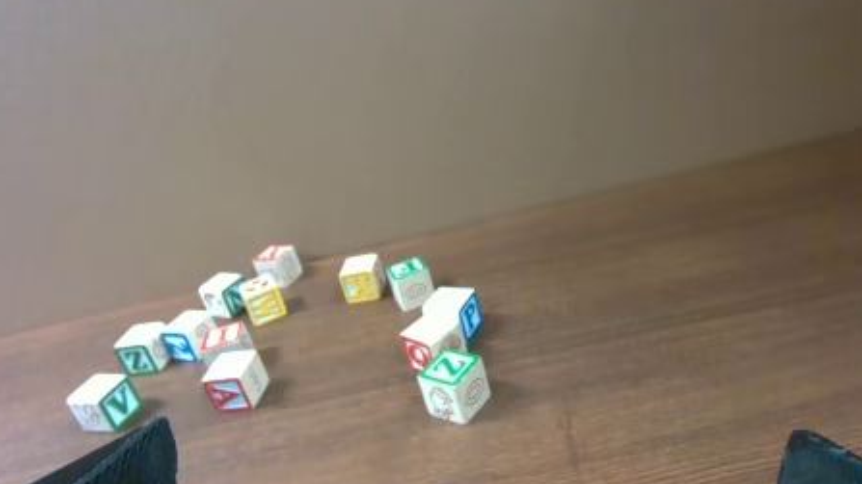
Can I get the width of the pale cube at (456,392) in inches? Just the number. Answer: 1.8
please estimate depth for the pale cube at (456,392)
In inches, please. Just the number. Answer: 14.6
